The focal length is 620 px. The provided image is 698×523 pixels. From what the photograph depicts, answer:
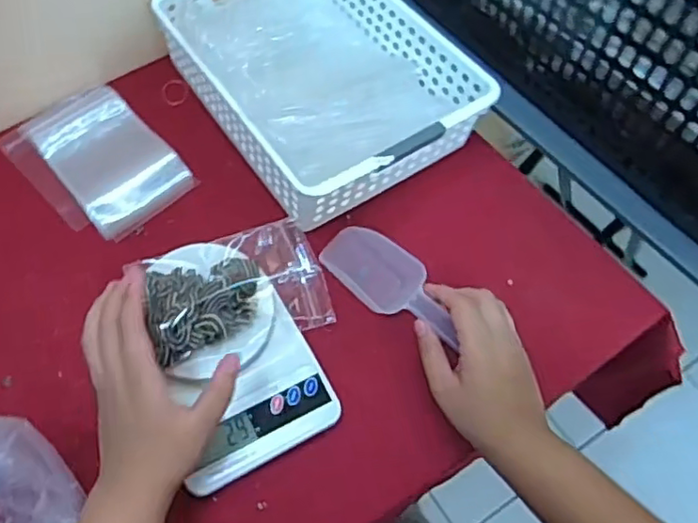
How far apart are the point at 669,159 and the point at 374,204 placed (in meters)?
0.241

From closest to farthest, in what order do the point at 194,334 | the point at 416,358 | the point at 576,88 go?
1. the point at 194,334
2. the point at 416,358
3. the point at 576,88

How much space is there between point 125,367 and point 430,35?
0.420 meters

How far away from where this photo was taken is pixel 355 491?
48.3cm

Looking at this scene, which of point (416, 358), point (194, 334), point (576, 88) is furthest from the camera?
point (576, 88)

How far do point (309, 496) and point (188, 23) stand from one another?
0.420m

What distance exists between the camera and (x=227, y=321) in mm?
471

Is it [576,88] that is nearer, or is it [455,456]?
[455,456]

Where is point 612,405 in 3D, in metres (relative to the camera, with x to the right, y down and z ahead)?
(0.261, 0.143, 0.722)

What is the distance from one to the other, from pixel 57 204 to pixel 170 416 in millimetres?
280

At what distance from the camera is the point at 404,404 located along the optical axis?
1.647ft

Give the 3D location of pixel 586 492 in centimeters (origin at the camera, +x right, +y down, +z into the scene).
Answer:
(14.5, 14.5, 45.3)

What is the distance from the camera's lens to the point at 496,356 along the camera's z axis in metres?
0.479

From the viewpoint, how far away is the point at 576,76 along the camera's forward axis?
0.548m

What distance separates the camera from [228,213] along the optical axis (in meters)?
0.563

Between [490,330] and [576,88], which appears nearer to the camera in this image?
[490,330]

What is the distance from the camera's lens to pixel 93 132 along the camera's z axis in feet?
1.925

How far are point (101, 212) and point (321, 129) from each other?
8.74 inches

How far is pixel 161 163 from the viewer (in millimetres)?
585

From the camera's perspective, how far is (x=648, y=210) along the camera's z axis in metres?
0.596

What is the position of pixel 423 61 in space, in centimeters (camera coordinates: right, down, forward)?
(6.8, -20.0, 61.5)

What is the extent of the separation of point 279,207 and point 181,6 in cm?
24.1

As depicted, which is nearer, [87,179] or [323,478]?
[323,478]
